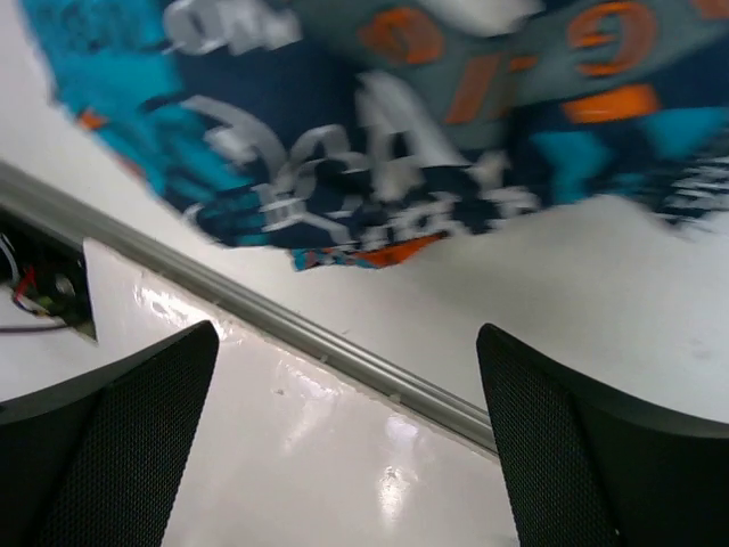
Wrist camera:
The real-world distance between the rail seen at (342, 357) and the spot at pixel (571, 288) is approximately 15.6cm.
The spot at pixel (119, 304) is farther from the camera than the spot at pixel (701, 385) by 15.9cm.
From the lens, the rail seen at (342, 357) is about 31.1cm away.
